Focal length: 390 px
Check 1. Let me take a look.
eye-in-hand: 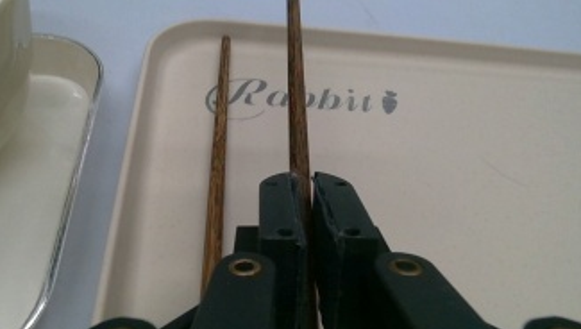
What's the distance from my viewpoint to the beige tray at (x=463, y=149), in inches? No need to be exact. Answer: 8 inches
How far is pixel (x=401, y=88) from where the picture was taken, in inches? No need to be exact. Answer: 9 inches
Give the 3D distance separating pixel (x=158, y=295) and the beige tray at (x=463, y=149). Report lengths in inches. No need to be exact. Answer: 6 inches
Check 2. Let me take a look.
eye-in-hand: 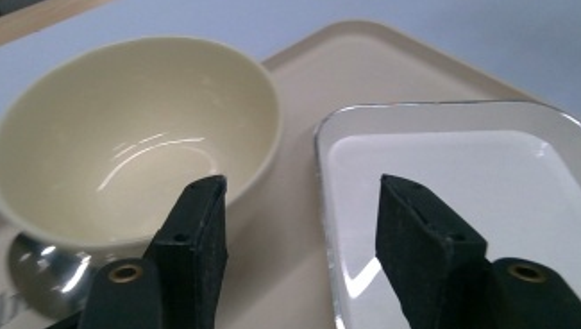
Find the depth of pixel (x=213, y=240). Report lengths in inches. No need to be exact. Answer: 3 inches
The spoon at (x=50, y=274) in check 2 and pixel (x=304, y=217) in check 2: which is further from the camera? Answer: pixel (x=304, y=217) in check 2
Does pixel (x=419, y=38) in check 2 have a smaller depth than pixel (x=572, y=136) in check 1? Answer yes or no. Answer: no
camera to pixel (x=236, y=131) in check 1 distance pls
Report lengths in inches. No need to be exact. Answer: 7 inches
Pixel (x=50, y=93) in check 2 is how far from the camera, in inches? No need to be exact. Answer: 7 inches
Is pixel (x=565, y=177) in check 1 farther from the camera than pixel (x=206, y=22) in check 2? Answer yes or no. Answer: no
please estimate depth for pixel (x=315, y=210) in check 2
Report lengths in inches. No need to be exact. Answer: 8 inches
